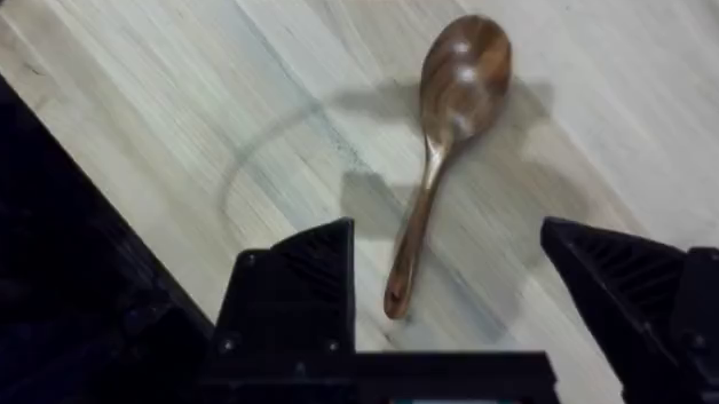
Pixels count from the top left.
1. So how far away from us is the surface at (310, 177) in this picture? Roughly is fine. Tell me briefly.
That's 38cm.
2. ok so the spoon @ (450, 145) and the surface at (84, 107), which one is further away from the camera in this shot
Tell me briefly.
The more distant is the surface at (84, 107).
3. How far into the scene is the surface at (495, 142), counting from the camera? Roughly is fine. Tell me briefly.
Maybe 35cm.
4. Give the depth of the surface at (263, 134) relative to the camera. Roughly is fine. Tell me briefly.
Around 38cm.
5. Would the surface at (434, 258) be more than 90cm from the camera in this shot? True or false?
false
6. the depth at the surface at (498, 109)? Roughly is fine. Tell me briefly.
34cm or so.
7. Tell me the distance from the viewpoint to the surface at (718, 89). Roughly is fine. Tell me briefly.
It's roughly 32cm from the lens.
